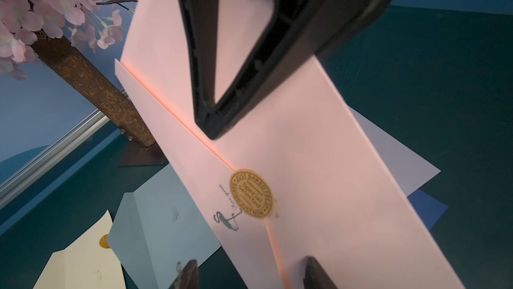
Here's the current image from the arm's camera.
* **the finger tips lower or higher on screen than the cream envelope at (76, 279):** higher
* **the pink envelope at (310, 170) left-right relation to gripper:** right
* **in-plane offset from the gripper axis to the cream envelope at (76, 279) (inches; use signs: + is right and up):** -12, -10
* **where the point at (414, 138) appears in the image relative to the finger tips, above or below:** above
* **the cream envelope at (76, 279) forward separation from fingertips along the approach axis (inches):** 6
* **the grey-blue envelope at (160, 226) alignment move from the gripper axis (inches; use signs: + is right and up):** -6, -7
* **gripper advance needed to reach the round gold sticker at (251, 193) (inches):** 1
